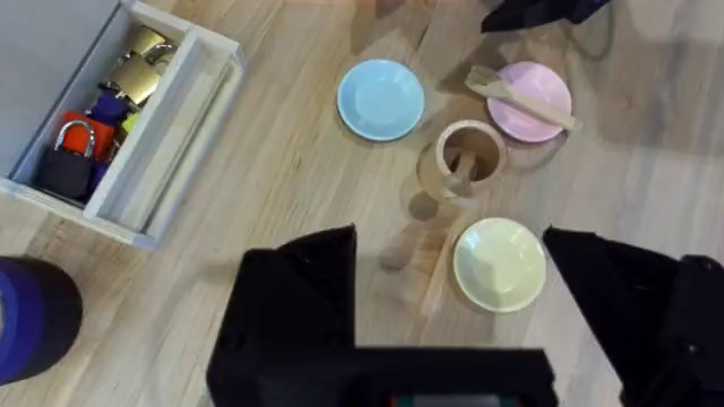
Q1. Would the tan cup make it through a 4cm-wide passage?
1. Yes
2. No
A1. 2.

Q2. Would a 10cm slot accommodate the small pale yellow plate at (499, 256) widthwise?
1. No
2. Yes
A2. 2.

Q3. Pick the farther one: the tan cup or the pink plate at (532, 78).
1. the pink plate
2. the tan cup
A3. 1.

